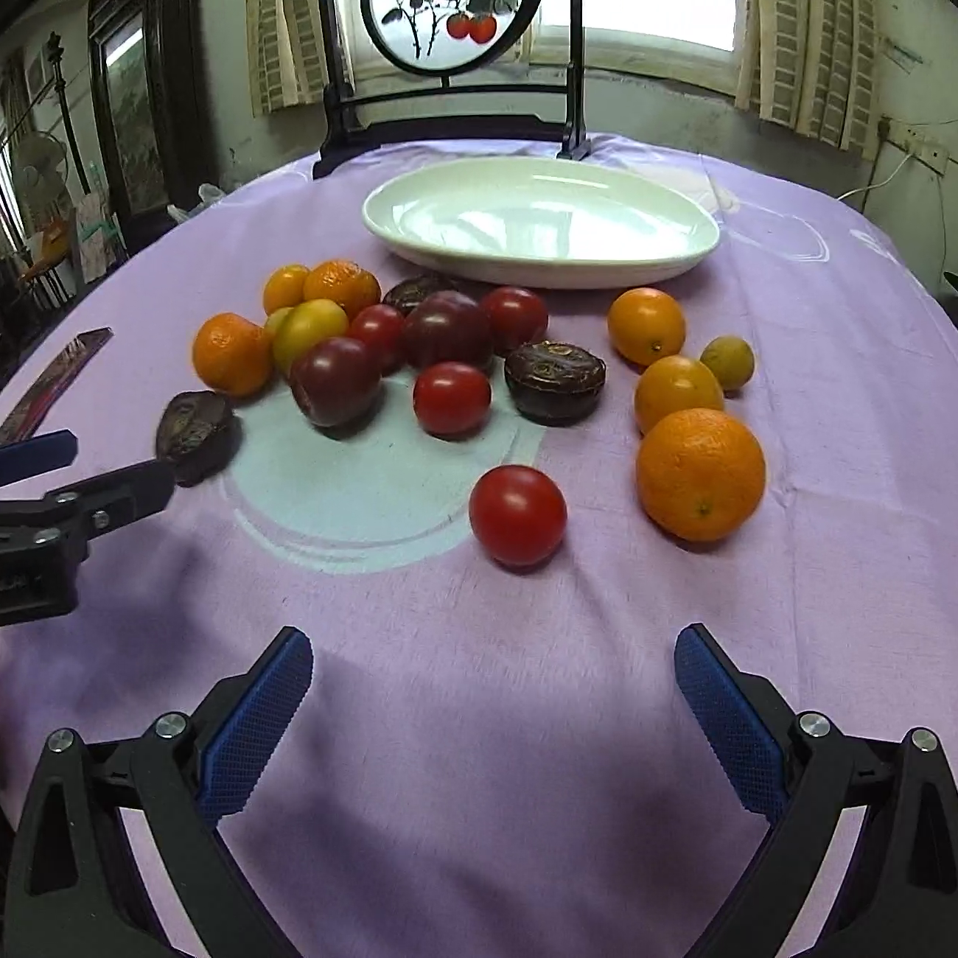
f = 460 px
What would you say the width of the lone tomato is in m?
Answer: approx. 0.029 meters
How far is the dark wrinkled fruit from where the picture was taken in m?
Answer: approx. 0.161 meters
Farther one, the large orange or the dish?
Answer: the dish
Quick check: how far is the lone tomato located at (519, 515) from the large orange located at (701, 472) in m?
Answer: approx. 0.056 meters
